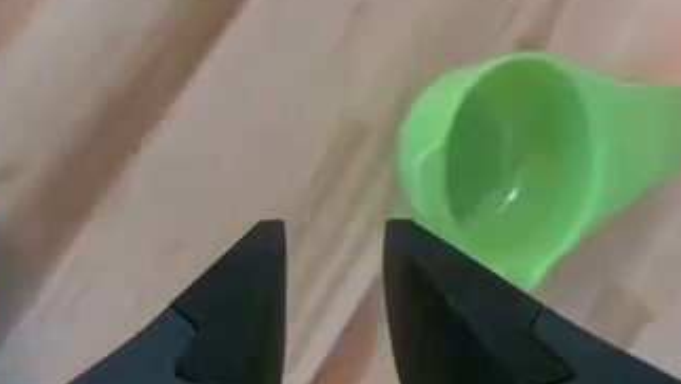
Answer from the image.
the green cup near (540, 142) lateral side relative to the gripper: Right
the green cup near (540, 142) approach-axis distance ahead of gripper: 12 centimetres
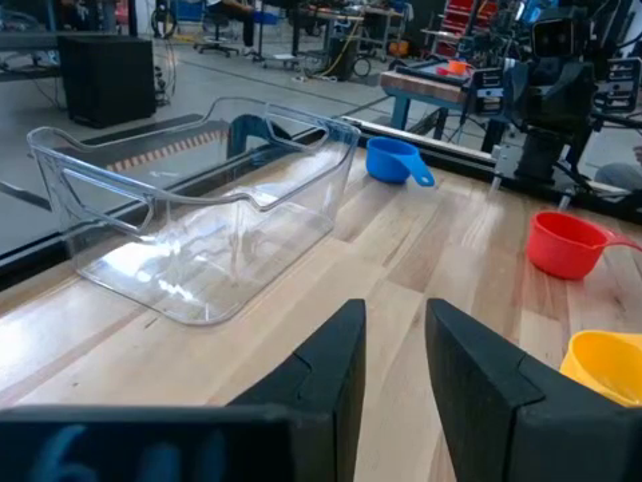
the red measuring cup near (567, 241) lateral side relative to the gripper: Right
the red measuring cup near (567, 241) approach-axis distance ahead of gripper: 32 centimetres
